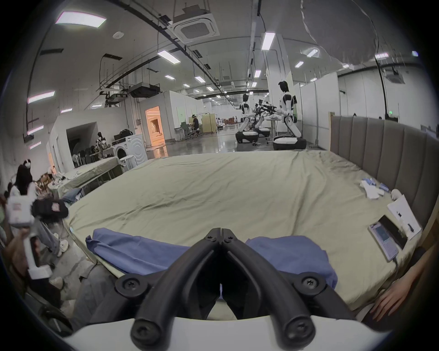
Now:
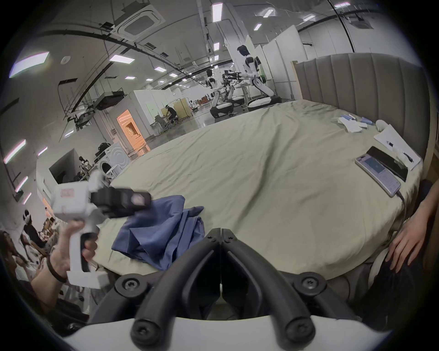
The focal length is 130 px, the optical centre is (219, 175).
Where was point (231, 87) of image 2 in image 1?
[261, 117]
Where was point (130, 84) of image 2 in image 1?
[168, 83]
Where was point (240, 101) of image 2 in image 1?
[266, 133]
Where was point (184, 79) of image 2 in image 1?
[218, 96]
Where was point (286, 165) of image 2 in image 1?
[313, 220]
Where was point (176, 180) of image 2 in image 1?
[204, 203]
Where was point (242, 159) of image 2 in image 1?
[274, 203]
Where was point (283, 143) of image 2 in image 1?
[312, 197]
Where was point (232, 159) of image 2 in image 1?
[264, 200]
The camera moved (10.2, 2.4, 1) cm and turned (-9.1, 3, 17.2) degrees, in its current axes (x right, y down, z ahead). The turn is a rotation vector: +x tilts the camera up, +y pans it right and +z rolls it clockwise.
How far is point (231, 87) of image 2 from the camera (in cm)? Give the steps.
Match in image 1: (261, 117)
Lens distortion: too large to triangulate
Depth ≈ 427.8 cm
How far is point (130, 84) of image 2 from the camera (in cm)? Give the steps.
Match in image 1: (168, 83)
Lens distortion: too large to triangulate
Depth ≈ 585.4 cm
